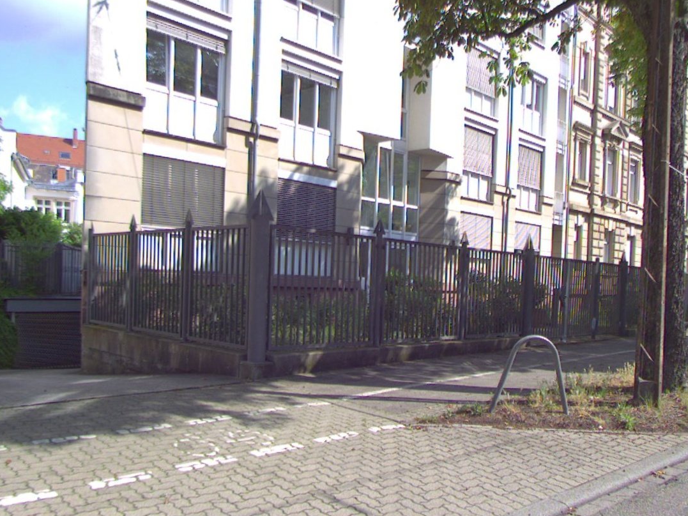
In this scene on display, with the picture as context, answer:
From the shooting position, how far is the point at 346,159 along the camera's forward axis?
1814cm

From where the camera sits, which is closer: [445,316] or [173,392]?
[173,392]

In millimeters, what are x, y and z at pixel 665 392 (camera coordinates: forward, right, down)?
(7585, 3847, 1555)

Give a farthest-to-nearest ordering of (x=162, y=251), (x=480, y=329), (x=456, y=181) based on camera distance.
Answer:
(x=456, y=181) → (x=480, y=329) → (x=162, y=251)

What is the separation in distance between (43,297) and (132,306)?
52.4ft

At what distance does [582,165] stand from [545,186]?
415 centimetres

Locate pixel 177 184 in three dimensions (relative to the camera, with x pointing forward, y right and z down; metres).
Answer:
(14.39, -3.76, -1.59)

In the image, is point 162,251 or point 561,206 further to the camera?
point 561,206

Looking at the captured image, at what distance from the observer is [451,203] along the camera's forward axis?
71.6 ft

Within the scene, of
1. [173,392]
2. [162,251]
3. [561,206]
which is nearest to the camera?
[173,392]

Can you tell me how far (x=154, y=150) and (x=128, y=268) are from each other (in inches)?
139

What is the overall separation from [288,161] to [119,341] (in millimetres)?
7060

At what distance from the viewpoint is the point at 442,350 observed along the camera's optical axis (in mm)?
11416

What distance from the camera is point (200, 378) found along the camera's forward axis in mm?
8440

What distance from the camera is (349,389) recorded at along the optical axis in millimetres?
7913

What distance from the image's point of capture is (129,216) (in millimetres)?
13486

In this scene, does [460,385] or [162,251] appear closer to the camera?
[460,385]

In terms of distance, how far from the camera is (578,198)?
28.8 meters

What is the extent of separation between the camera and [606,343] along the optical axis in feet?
49.2

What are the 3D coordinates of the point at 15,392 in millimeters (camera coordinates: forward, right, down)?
(7032, -3711, 1459)

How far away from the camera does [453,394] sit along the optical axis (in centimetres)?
796

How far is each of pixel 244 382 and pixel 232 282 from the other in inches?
61.8

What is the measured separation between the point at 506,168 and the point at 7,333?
61.8 ft
